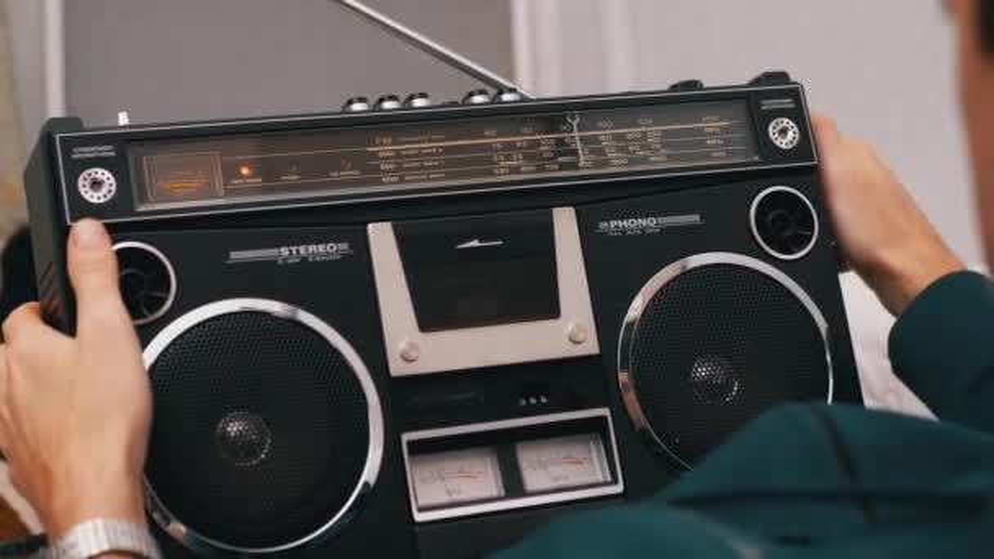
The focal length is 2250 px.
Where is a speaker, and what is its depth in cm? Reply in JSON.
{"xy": [259, 425], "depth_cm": 141.1}
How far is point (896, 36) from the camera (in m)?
2.052
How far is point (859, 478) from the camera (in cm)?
99.6
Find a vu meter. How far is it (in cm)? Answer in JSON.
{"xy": [563, 463], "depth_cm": 147.0}
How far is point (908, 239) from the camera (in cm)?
157.0
